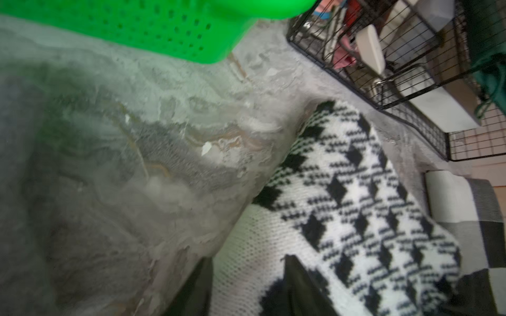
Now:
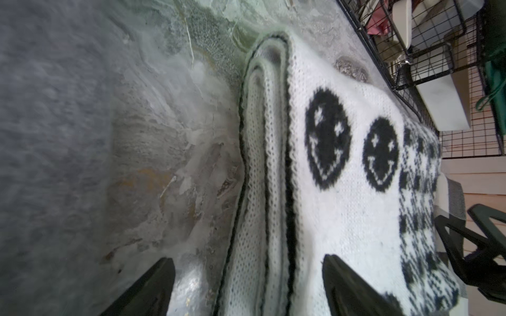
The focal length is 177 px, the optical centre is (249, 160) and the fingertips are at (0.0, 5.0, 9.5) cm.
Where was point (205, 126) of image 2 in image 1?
[168, 236]
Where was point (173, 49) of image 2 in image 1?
[127, 175]
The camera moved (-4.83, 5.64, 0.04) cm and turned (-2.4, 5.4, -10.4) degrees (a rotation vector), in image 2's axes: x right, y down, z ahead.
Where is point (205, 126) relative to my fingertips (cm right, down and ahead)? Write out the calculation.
In image 1: (168, 236)
Lens distortion: small
Without the rotation = (168, 236) rotated by (2.4, -5.4, 10.4) degrees = (136, 213)
Parallax in y = 213 - 126 = 87 px
Pixels from centre = 213 - 160 = 53 px
Depth = (focal length × move down - pixels from centre × move ahead) / parallax = (177 × 5.64 - 53 × 0.04) / 87 = (998.28 - 2.12) / 87 = 996.16 / 87 = 11.5 cm
Right of the camera = (x - centre x) × depth / focal length = (205 - 249) × 11.5 / 177 = -2.9 cm
Down from the camera = (y - centre y) × depth / focal length = (126 - 160) × 11.5 / 177 = -2.2 cm
From the fingertips = (right, down, depth) - fingertips = (-2.9, -2.2, 11.5) - (0.0, 5.0, 9.5) = (-2.9, -7.2, 2.0) cm
Is that point where the fingertips would close? no
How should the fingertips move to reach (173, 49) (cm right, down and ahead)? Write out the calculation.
In image 1: (127, 175)
Lens distortion: small, but non-square pixels can throw off triangulation
Depth by eye ≈ 11.6 cm
Right of the camera ≈ -4.9 cm
Down from the camera ≈ -6.8 cm
From the fingertips = (right, down, depth) - fingertips = (-4.9, -6.8, 11.6) - (0.0, 5.0, 9.5) = (-4.9, -11.8, 2.1) cm
Is that point where the fingertips would close? no
